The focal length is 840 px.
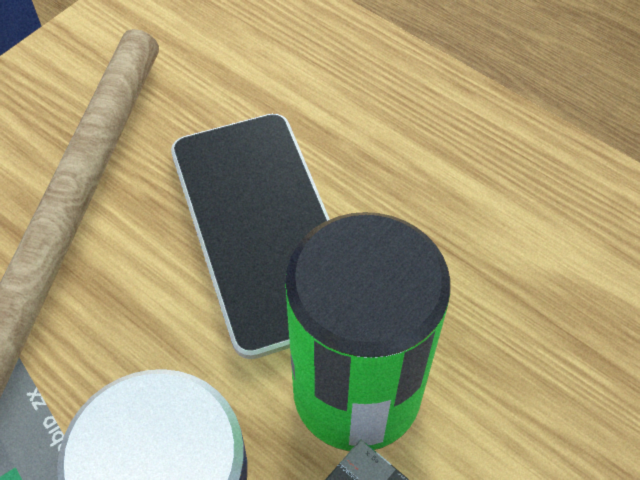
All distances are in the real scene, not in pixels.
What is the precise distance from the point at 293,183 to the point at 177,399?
15.6cm

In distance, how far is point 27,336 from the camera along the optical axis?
44.3cm

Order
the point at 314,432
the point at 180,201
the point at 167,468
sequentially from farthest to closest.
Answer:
the point at 180,201 → the point at 314,432 → the point at 167,468

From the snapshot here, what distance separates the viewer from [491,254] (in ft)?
1.58

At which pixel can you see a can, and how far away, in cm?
[364,326], 32.2 cm

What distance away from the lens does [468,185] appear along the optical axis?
1.664ft

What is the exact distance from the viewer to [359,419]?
1.238ft

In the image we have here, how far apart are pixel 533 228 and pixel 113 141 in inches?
10.00

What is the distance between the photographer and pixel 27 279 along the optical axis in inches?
17.50

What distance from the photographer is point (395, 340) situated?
12.58 inches

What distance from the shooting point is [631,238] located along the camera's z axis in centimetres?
48.7

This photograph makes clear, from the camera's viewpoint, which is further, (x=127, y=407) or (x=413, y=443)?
(x=413, y=443)

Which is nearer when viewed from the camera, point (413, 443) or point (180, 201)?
point (413, 443)

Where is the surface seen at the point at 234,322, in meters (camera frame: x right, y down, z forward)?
(-0.046, 0.044, 0.449)

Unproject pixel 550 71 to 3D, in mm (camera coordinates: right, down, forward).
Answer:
(495, -362, 1812)

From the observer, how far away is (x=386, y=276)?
33.4 centimetres

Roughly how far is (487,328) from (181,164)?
0.20 metres

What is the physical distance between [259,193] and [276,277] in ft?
0.19
